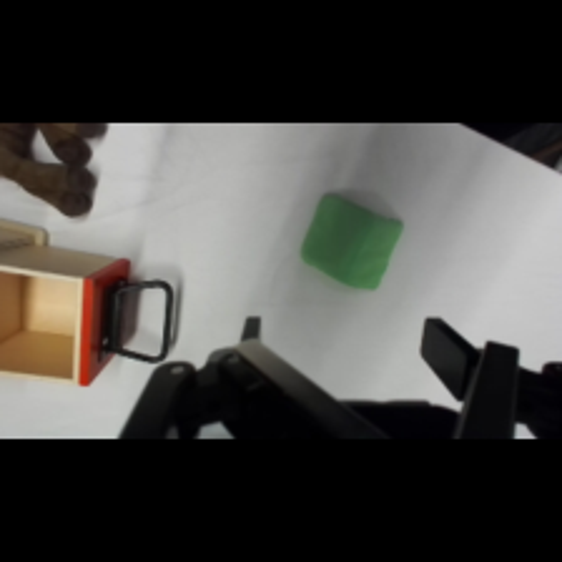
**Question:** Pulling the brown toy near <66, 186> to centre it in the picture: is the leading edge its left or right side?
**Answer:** right

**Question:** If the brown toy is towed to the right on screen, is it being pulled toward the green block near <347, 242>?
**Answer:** yes

